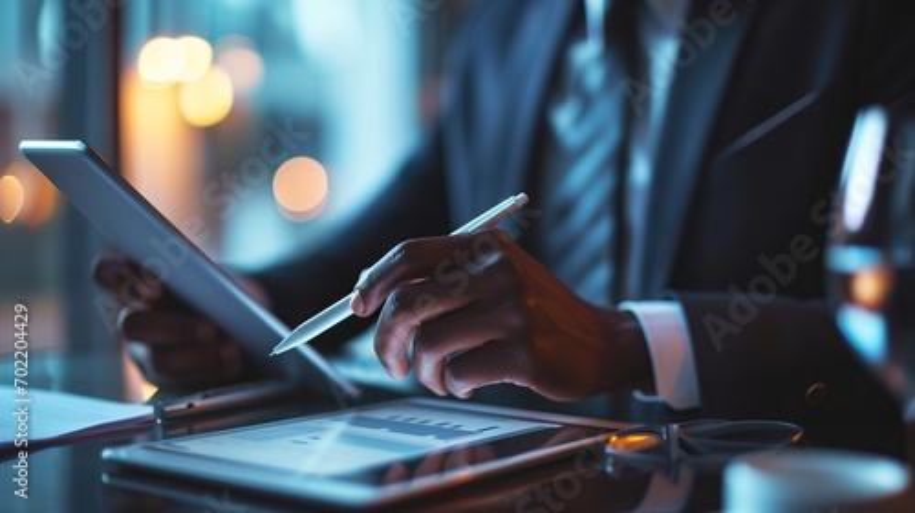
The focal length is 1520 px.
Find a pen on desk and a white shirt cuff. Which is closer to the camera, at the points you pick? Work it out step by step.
Pen on desk: pixel (344, 303), depth ≈ 71.6 cm
White shirt cuff: pixel (668, 350), depth ≈ 85.0 cm
Depths: 71.6 < 85.0
Answer: pen on desk
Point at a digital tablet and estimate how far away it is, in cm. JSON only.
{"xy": [174, 259], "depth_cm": 81.5}
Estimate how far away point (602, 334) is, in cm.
83.6
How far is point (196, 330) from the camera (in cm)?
93.5
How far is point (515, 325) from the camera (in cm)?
76.0
